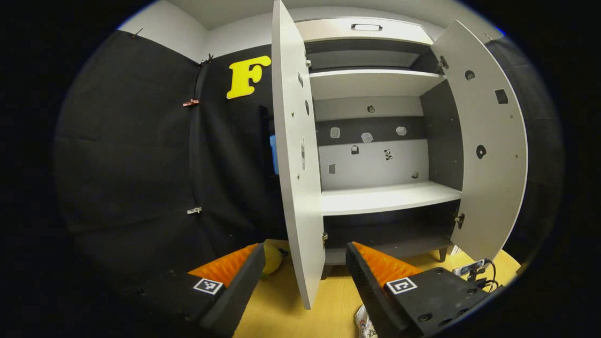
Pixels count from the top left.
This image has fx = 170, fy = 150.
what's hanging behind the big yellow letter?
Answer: black cloth
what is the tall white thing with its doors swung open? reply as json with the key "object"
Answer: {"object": "cabinet"}
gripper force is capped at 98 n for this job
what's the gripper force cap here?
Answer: the gripper force is capped at 98 n.
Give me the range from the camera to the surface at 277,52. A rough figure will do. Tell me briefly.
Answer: From the lens, the surface at 277,52 is about 20cm away.
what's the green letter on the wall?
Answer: it's an f, but it's yellow, not green
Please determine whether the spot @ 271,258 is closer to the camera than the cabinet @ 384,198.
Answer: no
